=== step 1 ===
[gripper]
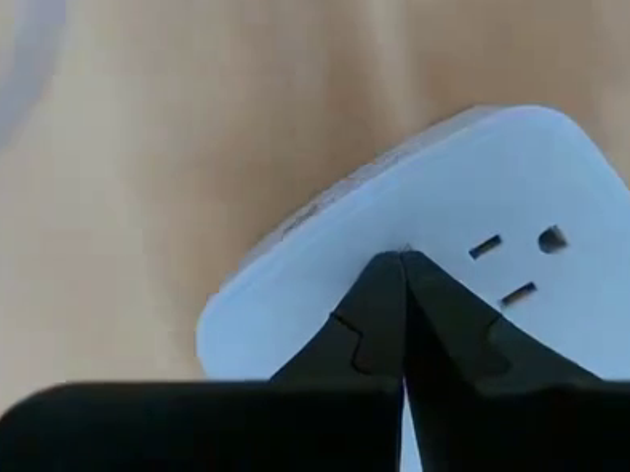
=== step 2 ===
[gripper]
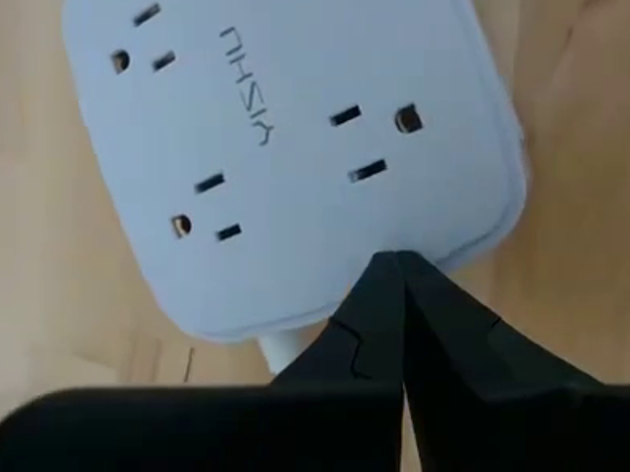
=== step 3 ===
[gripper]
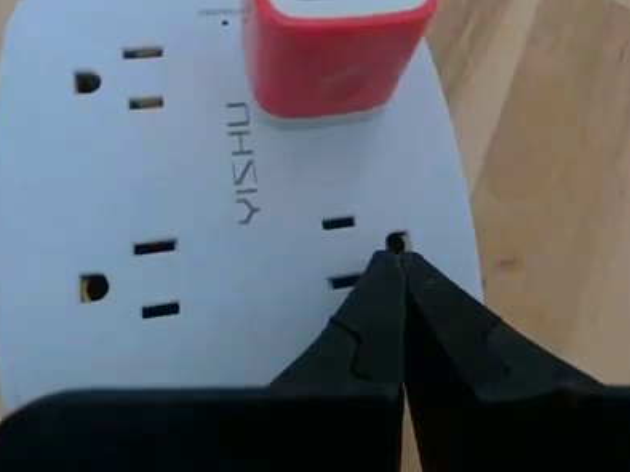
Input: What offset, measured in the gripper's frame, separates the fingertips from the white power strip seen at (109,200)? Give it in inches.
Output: 2.4 inches to the left; 0.7 inches up; 0.1 inches forward
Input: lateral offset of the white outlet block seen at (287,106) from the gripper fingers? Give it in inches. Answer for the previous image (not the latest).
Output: 1.0 inches to the left
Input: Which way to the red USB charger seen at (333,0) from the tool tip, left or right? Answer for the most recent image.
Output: left
